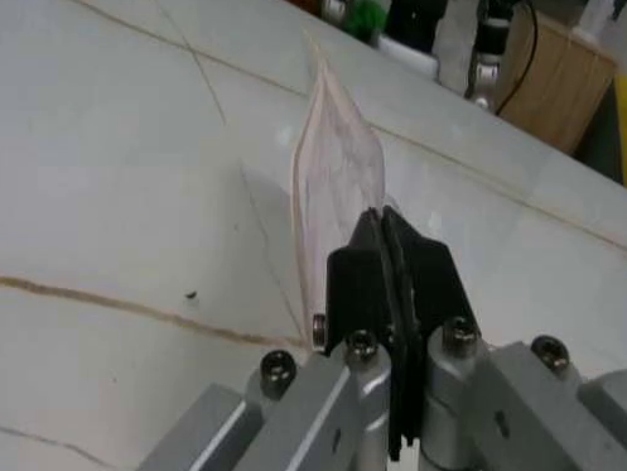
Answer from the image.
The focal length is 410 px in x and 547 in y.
Question: What depth would a depth sensor at the camera report for pixel 170,409 (m)?
Answer: 0.19 meters.

Question: How far away from the viewer does pixel 539,120 sit (m)?
Answer: 1.90 meters.

Question: Tell me the distance between pixel 539,120 and pixel 170,409. Answer in m.
Answer: 2.11 meters.

